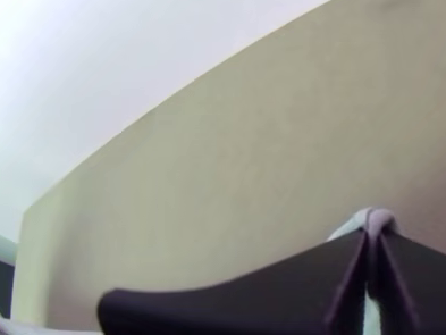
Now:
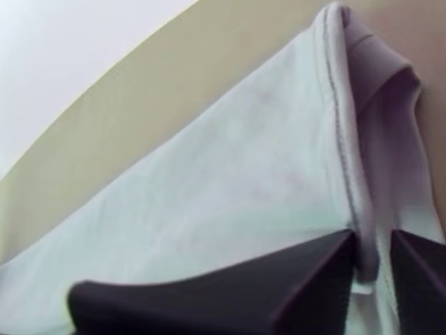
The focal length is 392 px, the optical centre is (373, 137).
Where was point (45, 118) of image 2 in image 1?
[108, 131]
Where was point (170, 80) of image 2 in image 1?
[252, 103]
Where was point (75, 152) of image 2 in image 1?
[144, 166]
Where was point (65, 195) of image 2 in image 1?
[131, 206]
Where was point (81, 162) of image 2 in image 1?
[151, 176]
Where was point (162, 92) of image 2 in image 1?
[244, 114]
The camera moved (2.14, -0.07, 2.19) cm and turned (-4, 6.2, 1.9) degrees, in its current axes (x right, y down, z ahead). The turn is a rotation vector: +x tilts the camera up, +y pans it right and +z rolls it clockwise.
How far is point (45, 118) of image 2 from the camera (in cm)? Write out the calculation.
Match in image 1: (108, 131)
Lens distortion: too large to triangulate
Estimated depth ≈ 36.2 cm
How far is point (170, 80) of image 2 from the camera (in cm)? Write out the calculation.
Match in image 1: (252, 103)
Lens distortion: too large to triangulate
Estimated depth ≈ 25.1 cm
